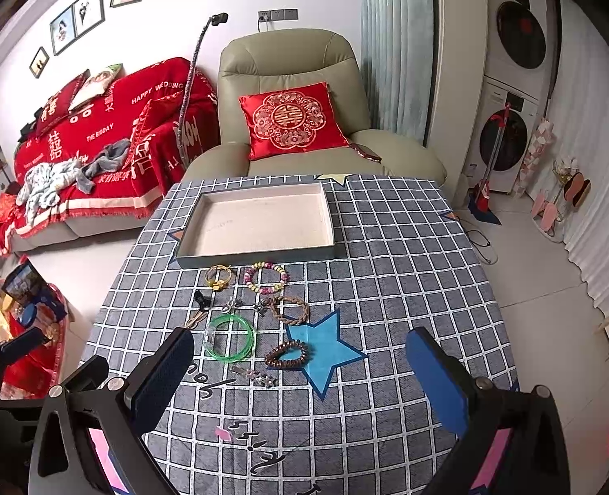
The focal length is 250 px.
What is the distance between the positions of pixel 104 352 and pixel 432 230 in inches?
27.35

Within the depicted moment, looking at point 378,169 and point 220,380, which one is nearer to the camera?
point 220,380

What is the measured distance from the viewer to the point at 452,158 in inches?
43.18

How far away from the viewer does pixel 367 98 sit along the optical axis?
117.7 cm

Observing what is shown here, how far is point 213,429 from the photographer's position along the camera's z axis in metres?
0.247

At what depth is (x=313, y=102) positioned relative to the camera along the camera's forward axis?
0.988 metres

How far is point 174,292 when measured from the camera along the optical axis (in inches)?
15.91

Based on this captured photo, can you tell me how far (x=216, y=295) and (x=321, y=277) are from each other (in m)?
0.179

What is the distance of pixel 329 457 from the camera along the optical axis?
223 millimetres

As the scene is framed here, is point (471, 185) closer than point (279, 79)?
No

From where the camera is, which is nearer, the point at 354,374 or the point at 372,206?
the point at 354,374

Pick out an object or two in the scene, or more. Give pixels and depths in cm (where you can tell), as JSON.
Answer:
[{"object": "shallow grey tray", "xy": [264, 221], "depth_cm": 51.8}, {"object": "braided brown bracelet", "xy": [290, 306]}, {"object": "green bangle", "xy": [231, 337]}, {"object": "colourful bead bracelet", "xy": [267, 277]}, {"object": "dark coil bracelet", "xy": [287, 352]}, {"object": "gold bracelet", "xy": [218, 276]}]

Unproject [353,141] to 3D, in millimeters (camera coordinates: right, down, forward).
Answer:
(222, -479, 1054)

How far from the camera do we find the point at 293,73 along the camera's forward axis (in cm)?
106.2

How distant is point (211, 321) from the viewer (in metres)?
0.365

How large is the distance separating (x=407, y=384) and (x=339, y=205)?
0.392m

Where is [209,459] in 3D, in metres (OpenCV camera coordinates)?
(-0.120, 0.267, 0.216)

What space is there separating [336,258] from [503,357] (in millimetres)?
349
